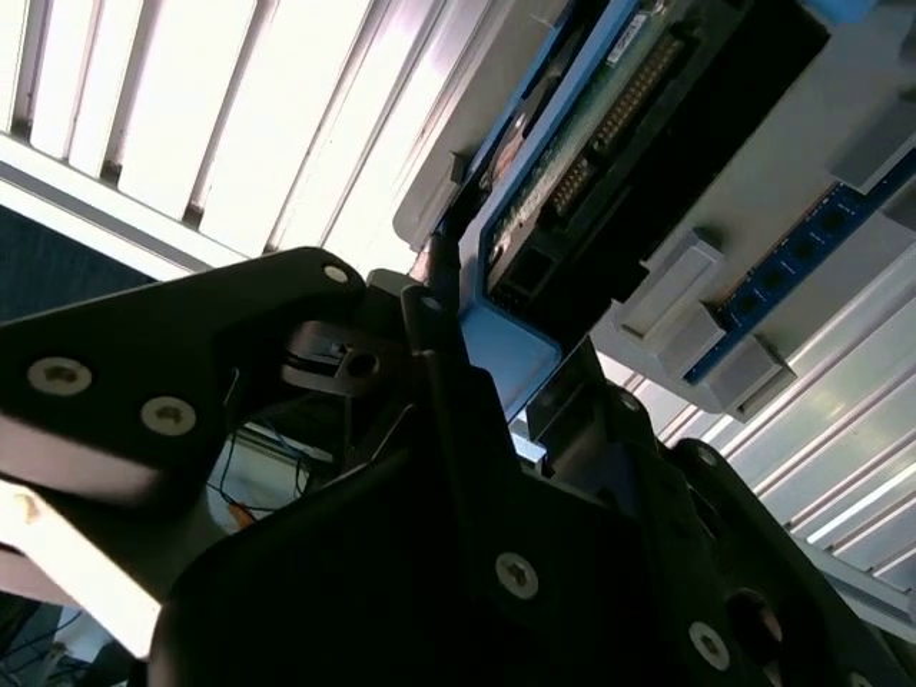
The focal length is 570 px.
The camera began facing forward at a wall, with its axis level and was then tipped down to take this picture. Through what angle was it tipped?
57 degrees

